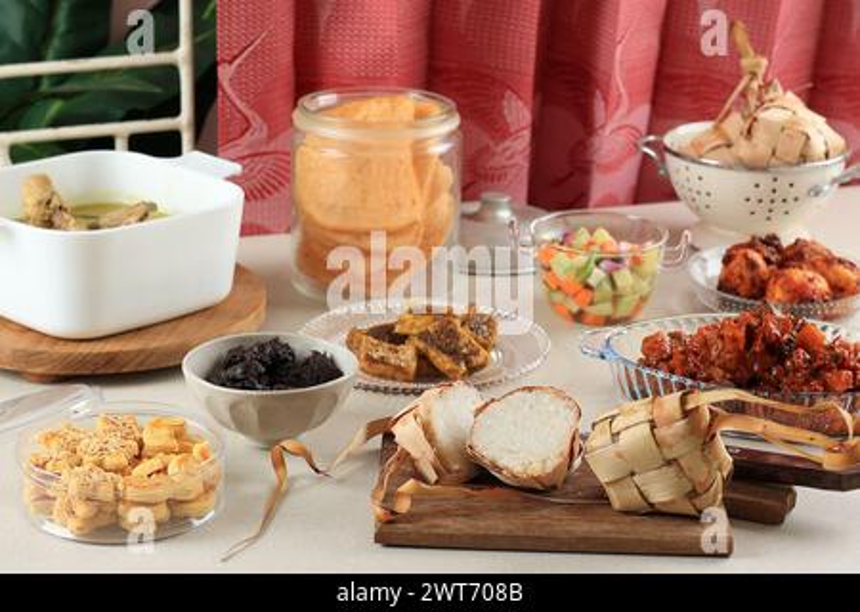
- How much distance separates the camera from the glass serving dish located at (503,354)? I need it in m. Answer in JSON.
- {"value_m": 2.06}
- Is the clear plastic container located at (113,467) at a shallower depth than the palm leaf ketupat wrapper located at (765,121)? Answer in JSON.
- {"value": true}
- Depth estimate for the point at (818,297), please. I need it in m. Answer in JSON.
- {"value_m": 2.13}
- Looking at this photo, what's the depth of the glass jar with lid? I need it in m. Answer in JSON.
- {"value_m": 2.14}
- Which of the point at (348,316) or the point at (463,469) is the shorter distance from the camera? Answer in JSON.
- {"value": "point at (463,469)"}
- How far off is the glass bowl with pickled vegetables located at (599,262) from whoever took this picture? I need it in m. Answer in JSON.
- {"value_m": 2.13}
